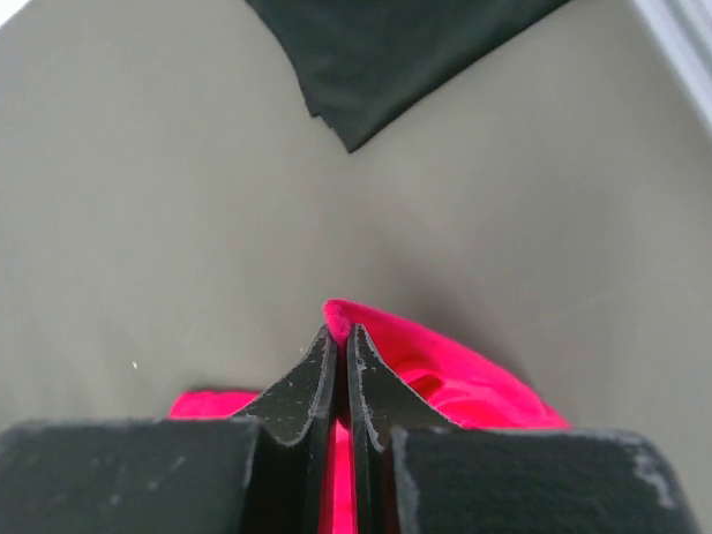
1. From where this photo was taken, how far away is the spot at (187, 53)? (Unit: millimeters) Use a full sentence.
The depth of the spot at (187, 53) is 426 mm.
2. From where this photo was taken, how far away is the spot at (299, 296)? (Unit: millimeters) Use a full sentence.
The depth of the spot at (299, 296) is 394 mm.
3. From where this photo was taken, how far away is the spot at (234, 400)? (Unit: millimeters) Use a full sentence.
The depth of the spot at (234, 400) is 402 mm.
